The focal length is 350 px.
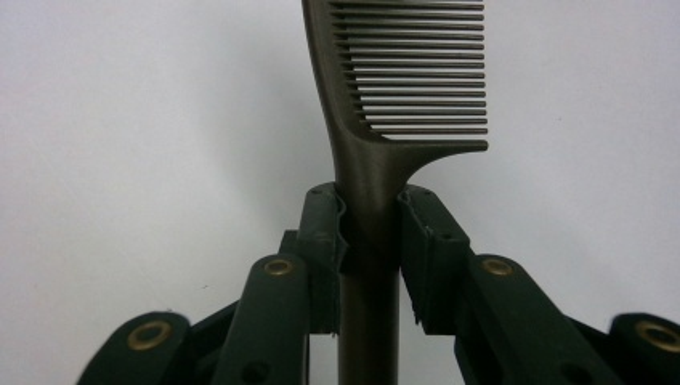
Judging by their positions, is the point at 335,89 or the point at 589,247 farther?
the point at 589,247

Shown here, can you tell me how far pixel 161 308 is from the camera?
0.148 meters

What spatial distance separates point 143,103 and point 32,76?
0.168 ft

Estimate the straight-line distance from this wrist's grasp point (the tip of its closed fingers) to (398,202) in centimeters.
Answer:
3.2

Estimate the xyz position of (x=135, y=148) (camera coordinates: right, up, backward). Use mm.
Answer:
(-94, 20, -160)

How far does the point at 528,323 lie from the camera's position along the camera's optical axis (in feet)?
0.172

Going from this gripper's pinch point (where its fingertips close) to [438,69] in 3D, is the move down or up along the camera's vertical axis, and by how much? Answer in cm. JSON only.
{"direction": "up", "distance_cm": 3.5}

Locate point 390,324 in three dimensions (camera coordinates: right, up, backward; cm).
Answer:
(1.3, -3.3, -8.7)

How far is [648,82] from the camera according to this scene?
19.8 cm

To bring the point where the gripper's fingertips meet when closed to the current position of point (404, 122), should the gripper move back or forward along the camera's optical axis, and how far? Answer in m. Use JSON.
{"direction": "back", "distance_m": 0.032}

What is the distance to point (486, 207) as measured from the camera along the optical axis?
0.567 ft

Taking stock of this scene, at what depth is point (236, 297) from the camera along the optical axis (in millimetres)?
152

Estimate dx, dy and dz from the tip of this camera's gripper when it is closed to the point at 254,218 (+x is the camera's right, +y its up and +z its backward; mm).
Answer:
(-48, -6, -47)

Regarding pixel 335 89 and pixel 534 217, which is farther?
pixel 534 217

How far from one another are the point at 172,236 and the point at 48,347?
6.3 centimetres

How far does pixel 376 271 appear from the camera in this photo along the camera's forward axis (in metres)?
0.082

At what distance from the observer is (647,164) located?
0.188 meters

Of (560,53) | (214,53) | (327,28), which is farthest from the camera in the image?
(560,53)

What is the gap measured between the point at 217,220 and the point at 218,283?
0.028 metres

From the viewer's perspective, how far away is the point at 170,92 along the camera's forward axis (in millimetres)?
166

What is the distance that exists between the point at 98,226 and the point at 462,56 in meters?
0.159

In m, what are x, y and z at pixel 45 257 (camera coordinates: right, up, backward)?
(-0.125, -0.028, -0.147)

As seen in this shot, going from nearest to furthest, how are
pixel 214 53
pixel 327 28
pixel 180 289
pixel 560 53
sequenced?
pixel 327 28
pixel 180 289
pixel 214 53
pixel 560 53

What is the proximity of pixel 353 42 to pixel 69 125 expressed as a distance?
0.493 ft

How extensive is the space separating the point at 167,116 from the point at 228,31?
0.053 m

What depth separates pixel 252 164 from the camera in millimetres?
164
